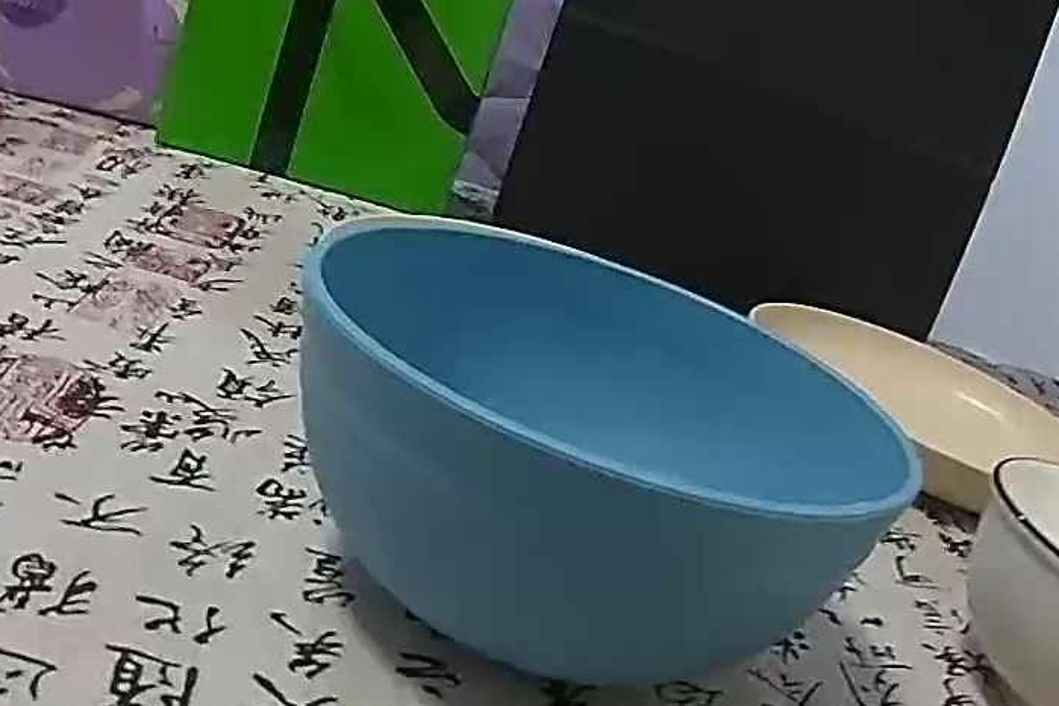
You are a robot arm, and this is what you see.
Prompt: What's the grasp width for the blue bowl seen at (606, 484)? Reply in plain English.
Response: I'd put it at 12 cm.

Prompt: Quick one: depth of the blue bowl seen at (606, 484)? Reply in plain English.
Response: Maybe 20 cm.

